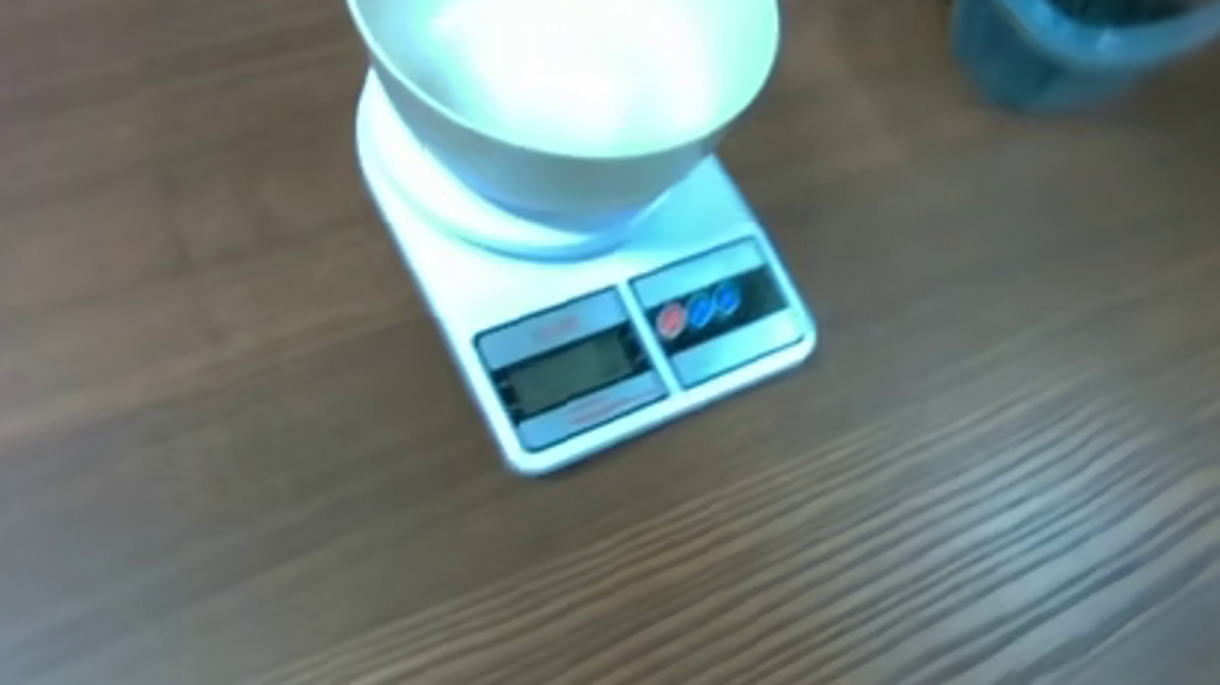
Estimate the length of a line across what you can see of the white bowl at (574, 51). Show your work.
Actual span ≈ 14.4 cm
Edges: (381, 78), (764, 78)
Span in pixels = 764 - 381 = 383 px
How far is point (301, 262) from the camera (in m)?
0.41
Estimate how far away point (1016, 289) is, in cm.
50.1
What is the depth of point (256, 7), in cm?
44.7
